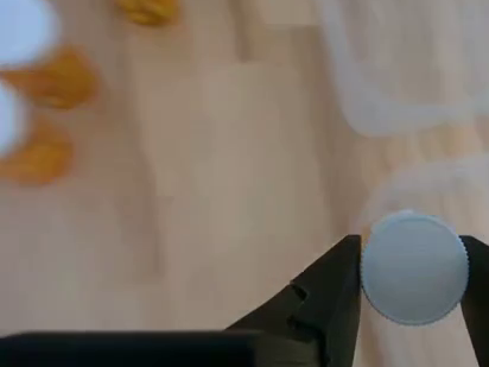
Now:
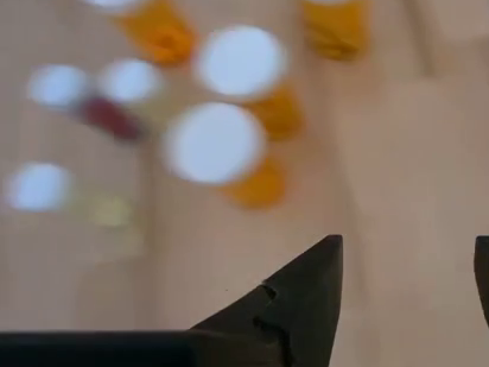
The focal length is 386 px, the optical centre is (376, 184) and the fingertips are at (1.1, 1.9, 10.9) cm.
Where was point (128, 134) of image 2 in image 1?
out of view
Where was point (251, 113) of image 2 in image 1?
[13, 85]
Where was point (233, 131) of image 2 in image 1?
out of view
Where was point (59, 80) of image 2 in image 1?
out of view
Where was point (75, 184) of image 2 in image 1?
out of view
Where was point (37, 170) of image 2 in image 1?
out of view
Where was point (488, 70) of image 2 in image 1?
[303, 61]
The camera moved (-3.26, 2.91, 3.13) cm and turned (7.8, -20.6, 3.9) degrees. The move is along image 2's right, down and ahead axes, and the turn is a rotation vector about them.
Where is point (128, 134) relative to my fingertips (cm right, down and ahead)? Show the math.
Same point in image 1: out of view, so can't triangulate
Depth by eye ≈ 26.6 cm
Right of the camera = (x − centre x) × depth ÷ focal length = (128 − 376) × 26.6 ÷ 386 = -17.1 cm
Down from the camera = (y − centre y) × depth ÷ focal length = (134 − 184) × 26.6 ÷ 386 = -3.4 cm
From the fingertips = (right, down, depth) − fingertips = (-17.1, -3.4, 26.6) − (1.1, 1.9, 10.9) = (-18.2, -5.3, 15.7) cm
Between the fingers? no
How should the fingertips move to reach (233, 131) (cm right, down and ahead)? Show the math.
Same point in image 1: out of view, so can't triangulate
Depth by eye ≈ 19.9 cm
Right of the camera = (x − centre x) × depth ÷ focal length = (233 − 376) × 19.9 ÷ 386 = -7.4 cm
Down from the camera = (y − centre y) × depth ÷ focal length = (131 − 184) × 19.9 ÷ 386 = -2.7 cm
From the fingertips = (right, down, depth) − fingertips = (-7.4, -2.7, 19.9) − (1.1, 1.9, 10.9) = (-8.5, -4.6, 9.0) cm
Between the fingers? no
